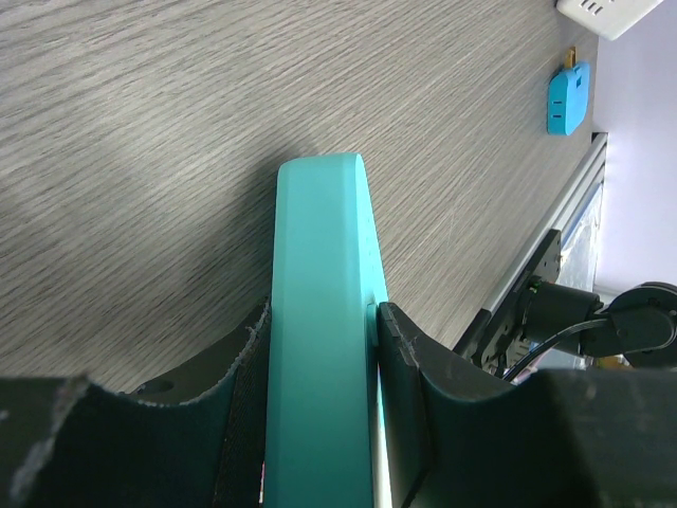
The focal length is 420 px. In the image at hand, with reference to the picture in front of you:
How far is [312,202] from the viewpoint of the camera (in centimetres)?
14.0

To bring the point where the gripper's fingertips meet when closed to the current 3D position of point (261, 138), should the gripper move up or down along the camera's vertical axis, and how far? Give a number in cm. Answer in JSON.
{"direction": "up", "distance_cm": 6.3}

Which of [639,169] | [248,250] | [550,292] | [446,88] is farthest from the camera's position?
[639,169]

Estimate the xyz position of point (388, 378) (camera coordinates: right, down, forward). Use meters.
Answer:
(0.013, 0.032, 0.108)

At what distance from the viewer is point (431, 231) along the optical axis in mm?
267

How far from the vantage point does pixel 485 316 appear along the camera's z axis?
1.200ft

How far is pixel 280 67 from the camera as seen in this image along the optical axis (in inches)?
6.18

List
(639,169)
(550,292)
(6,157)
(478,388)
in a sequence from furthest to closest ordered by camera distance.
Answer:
(639,169)
(550,292)
(6,157)
(478,388)

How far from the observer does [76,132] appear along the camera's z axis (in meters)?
0.11

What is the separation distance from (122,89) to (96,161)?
0.073ft

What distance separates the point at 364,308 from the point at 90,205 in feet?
0.28

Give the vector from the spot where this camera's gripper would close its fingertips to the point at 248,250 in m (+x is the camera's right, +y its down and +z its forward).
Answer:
(-0.033, -0.021, 0.015)

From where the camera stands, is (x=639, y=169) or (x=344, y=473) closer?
(x=344, y=473)

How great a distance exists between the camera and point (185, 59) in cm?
13.1

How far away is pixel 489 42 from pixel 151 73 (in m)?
0.23

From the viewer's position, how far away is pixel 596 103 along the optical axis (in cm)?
54.8

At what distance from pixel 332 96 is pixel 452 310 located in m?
0.20

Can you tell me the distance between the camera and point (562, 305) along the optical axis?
1.251 ft

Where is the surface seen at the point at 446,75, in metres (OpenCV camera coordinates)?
(0.063, -0.106, 0.243)

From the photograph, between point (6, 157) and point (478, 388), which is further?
point (6, 157)

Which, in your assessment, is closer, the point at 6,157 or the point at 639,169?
the point at 6,157

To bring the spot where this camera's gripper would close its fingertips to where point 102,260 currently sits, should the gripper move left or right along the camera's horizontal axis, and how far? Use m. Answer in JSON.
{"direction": "left", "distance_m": 0.069}

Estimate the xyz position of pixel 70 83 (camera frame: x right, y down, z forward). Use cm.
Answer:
(-7.2, -4.6, 11.0)

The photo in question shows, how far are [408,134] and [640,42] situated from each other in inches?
17.18

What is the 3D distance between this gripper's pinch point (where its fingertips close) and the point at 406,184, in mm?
112

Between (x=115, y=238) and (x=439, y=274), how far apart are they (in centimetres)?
21.3

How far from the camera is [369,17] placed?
186 mm
